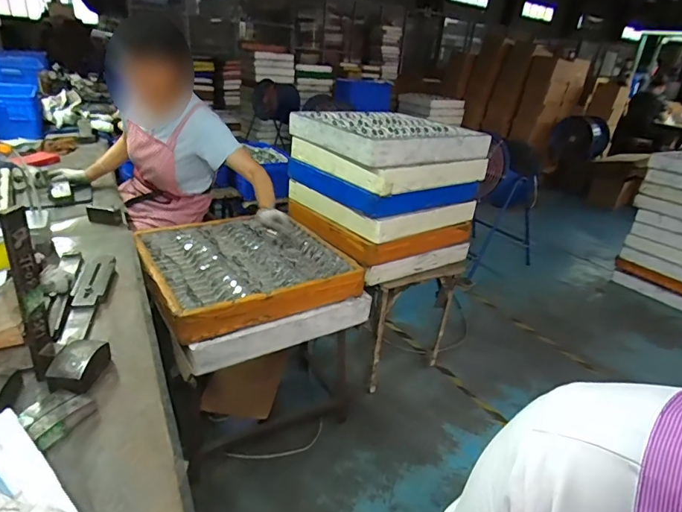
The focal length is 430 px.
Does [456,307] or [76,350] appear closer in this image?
[76,350]

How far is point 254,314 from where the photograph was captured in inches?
44.32

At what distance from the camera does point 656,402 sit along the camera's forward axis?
0.219m

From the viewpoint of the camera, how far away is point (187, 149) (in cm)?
144.4

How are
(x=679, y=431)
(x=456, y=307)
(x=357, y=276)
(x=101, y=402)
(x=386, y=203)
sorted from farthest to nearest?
(x=456, y=307) → (x=386, y=203) → (x=357, y=276) → (x=101, y=402) → (x=679, y=431)

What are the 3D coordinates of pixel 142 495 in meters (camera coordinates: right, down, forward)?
(-0.247, 0.298, 0.543)

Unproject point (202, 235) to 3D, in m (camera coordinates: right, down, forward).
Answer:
(-0.474, -0.069, 1.490)

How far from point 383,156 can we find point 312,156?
41.7 centimetres

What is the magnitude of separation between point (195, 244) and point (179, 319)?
1.381 feet

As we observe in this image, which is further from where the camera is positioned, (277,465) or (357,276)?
(277,465)

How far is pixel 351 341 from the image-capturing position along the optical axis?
199.6 centimetres

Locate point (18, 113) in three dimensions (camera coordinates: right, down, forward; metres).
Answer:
(-1.619, -0.713, 2.202)

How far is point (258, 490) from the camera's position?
54.12 inches

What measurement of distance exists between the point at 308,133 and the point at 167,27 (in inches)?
22.75

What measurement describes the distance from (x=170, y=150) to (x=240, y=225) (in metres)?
0.339

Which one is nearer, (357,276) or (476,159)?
(357,276)

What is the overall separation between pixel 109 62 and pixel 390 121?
3.261 ft

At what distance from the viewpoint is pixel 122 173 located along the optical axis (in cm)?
214.1

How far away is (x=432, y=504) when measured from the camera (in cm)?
143.2

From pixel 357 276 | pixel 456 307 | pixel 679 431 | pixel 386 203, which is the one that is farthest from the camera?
pixel 456 307

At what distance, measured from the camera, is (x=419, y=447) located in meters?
1.638

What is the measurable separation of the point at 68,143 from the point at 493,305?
2.550 metres

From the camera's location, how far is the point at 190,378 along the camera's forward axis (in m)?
1.121
